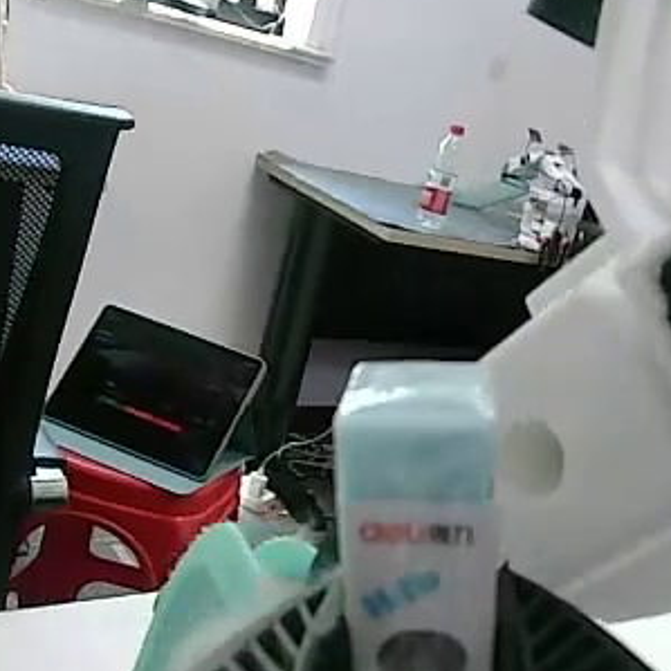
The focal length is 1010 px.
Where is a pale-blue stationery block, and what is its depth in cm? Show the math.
Position in the image: (420, 510)
Endpoints: (349, 625), (495, 620)
Apparent size = sqrt((495 - 349)**2 + (625 - 620)**2) = 146 px
Actual size ~ 1.7 cm
Depth = focal length * actual size / apparent size = 1010 * 1.7 / 146 = 11.8 cm
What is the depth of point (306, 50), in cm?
212.0
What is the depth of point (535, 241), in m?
2.156
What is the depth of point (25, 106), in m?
0.589
